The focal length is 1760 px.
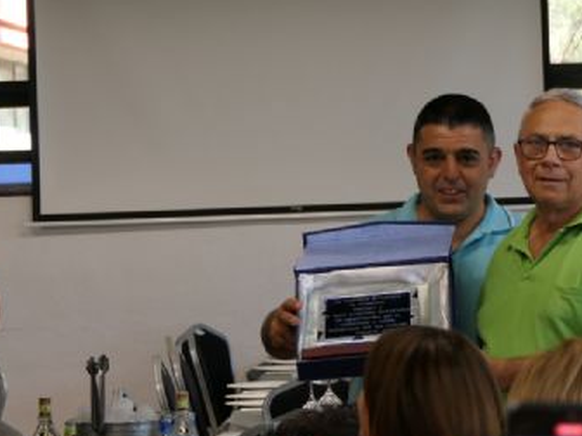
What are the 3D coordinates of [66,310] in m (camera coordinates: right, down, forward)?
(-1.17, 0.49, 9.29)

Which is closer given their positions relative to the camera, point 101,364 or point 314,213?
point 101,364

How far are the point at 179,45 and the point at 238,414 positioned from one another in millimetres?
3271

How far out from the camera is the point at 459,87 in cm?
904

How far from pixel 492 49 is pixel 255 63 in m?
1.23

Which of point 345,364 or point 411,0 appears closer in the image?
point 345,364

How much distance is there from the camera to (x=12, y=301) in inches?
365

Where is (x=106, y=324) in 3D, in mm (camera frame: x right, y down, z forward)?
(-967, 559, 9295)

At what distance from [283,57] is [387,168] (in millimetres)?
792

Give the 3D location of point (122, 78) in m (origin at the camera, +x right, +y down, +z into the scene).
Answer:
(-0.88, -0.72, 9.18)

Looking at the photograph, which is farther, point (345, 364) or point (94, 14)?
point (94, 14)

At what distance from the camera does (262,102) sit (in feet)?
30.0

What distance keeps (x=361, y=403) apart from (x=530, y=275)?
42.0 inches

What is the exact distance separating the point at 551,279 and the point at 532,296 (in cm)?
5

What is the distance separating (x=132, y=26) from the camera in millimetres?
9173

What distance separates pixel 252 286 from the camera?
9203 mm

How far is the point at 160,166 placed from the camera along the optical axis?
9.15m

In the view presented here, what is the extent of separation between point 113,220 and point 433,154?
5495mm

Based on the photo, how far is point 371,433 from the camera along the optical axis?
230 cm

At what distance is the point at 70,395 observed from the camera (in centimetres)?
930

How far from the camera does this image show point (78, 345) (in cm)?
929
